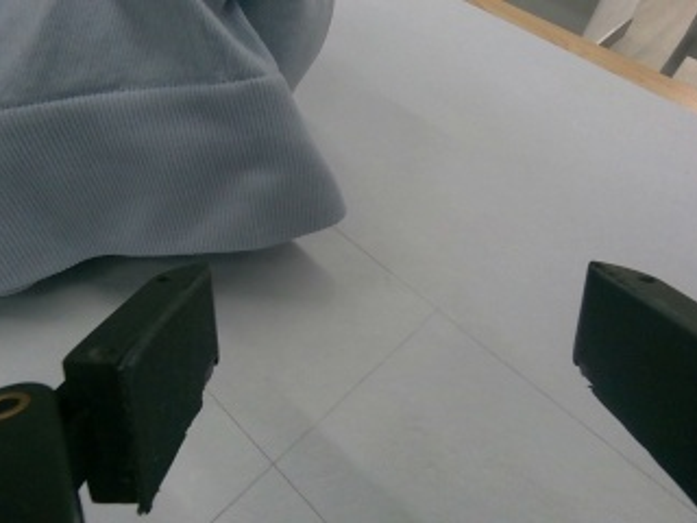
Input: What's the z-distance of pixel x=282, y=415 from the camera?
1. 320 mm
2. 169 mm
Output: 2
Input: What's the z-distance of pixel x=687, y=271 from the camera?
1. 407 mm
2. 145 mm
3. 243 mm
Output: 3
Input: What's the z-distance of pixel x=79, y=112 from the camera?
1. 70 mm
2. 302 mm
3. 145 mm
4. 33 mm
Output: 3
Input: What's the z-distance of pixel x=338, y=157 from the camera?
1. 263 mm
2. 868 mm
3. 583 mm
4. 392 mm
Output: 1
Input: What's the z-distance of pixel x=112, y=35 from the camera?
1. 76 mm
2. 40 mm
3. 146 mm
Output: 3
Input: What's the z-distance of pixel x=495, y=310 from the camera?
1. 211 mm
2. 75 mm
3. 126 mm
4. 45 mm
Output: 1
